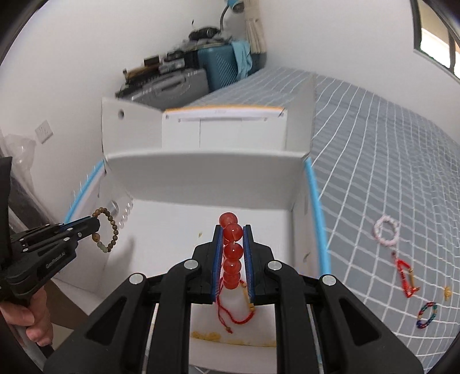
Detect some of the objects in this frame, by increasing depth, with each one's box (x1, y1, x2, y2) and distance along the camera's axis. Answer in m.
1. white cardboard box: [57, 77, 326, 373]; 0.257 m
2. gray suitcase: [123, 69, 209, 110]; 0.716 m
3. blue suitcase: [194, 44, 238, 92]; 0.792 m
4. light blue cloth: [231, 40, 253, 81]; 0.824 m

